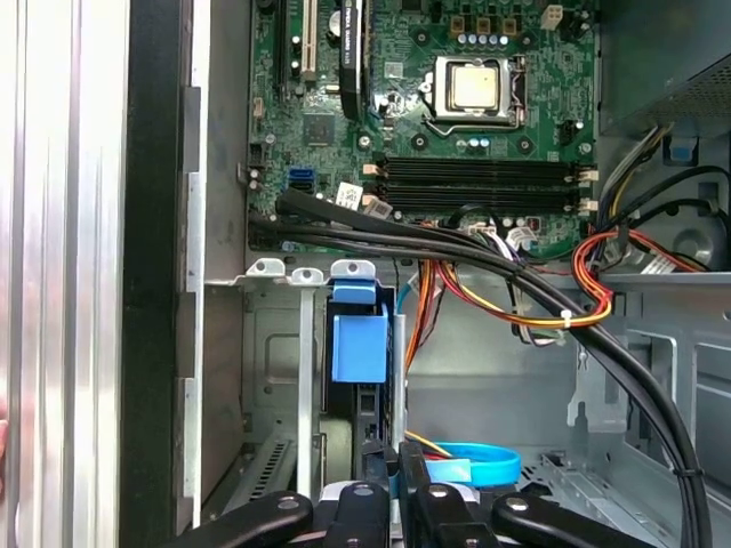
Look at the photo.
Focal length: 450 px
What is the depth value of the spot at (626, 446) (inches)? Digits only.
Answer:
11.0
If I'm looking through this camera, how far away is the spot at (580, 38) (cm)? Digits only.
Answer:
32.1
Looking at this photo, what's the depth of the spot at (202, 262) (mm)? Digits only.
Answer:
167
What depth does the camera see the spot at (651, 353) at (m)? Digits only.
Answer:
0.326
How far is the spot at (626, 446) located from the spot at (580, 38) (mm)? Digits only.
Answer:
281
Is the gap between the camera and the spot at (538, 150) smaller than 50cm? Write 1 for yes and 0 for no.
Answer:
1
